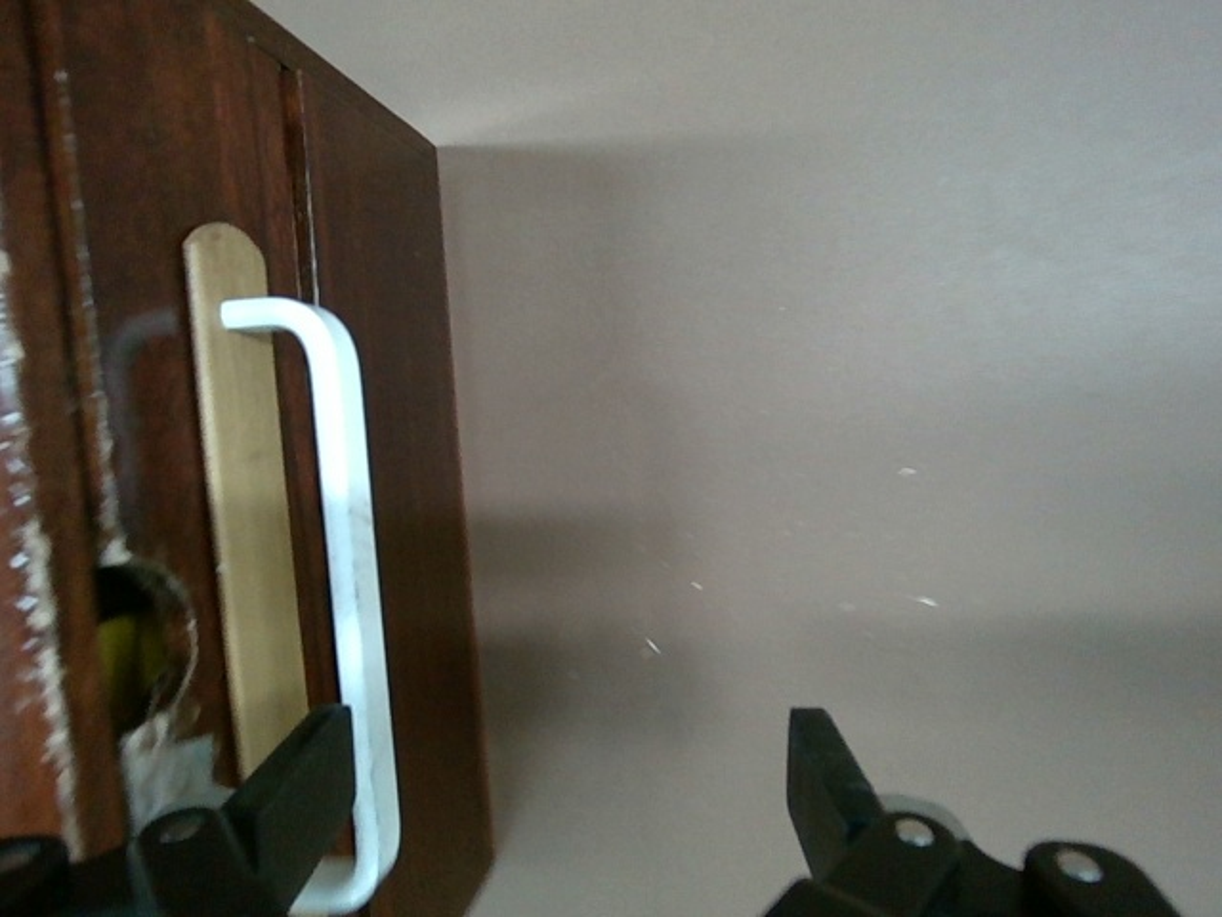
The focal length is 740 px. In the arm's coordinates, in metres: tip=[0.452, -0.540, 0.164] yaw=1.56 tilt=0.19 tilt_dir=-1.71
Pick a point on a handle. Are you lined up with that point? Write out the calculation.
Handle: at (340, 883)
Spot straight below the gripper: (668, 580)
Error right in the picture: about -0.070 m
Error up in the picture: about -0.051 m
Picture right, in the arm's axes = (cos(yaw), sin(yaw)) = (cos(1.56), sin(1.56)) = (0.011, 1.000)
Picture up, in the arm's axes = (-sin(yaw), cos(yaw)) = (-1.000, 0.011)
Move = error right * picture right + error up * picture up = -0.070 * (0.011, 1.000) + (-0.051) * (-1.000, 0.011) = (0.050, -0.071) m
Target = tip + move = (0.452, -0.540) + (0.050, -0.071) = (0.502, -0.611) m
Distance to move = sqrt(0.050^2 + (-0.071)^2) = 0.087 m
Lined up (within 0.02 m)? 0.087 >= 0.02, so no
